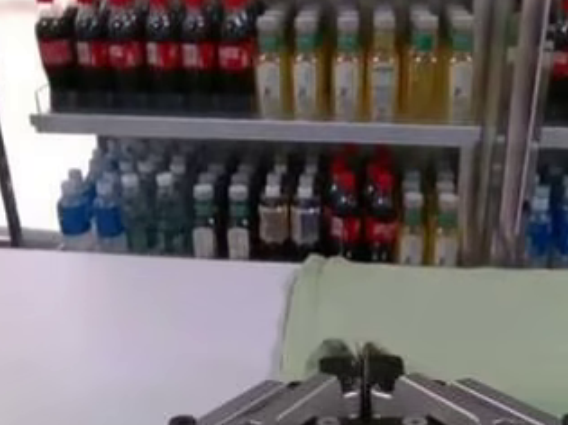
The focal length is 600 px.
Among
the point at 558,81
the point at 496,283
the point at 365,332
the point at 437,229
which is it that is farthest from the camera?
the point at 437,229

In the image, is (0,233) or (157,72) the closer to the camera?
(157,72)

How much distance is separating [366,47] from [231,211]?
422 millimetres

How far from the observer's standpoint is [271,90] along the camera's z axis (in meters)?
1.14

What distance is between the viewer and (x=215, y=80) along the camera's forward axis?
1156 mm

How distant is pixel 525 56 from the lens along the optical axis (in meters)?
0.95

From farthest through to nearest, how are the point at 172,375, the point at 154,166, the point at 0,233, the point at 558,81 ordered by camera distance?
the point at 0,233 > the point at 154,166 > the point at 558,81 > the point at 172,375

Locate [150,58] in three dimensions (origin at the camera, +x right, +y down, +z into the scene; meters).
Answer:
(-0.249, -0.290, 1.144)

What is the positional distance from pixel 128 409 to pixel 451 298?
0.751 ft

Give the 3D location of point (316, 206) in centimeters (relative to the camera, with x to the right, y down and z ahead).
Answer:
(6.8, -1.2, 120.6)

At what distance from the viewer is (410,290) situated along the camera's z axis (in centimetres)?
43.2

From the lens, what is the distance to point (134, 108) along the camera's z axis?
3.900 feet

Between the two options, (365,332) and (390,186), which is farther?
(390,186)

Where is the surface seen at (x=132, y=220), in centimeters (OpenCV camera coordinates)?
(-31.4, 1.7, 126.9)

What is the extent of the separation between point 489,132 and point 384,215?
259 mm

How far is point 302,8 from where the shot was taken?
1214mm

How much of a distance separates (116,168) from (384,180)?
0.60 meters

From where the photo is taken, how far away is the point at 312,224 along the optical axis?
1214 mm

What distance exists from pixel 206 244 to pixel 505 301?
0.91m

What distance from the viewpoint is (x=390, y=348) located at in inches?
14.58

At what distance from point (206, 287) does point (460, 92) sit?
0.80 metres

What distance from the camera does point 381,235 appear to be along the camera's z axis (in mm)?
1200

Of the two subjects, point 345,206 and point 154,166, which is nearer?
point 345,206
